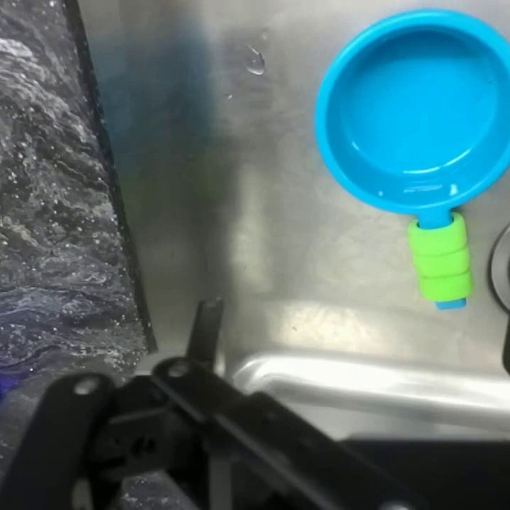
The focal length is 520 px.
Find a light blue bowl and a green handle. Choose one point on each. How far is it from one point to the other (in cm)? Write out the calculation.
Light blue bowl: at (425, 96), depth ≈ 32.6 cm
Green handle: at (440, 253), depth ≈ 34.4 cm
Offset across the image ≈ 10.0 cm
Depth offset = 34.4 - 32.6 = 1.8 cm
Distance = √(offset across the image² + depth offset²) = √(10.0² + 1.8²) = 10.2 cm
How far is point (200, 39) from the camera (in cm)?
33.7
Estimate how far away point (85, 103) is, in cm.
24.3
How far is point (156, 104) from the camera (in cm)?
31.7
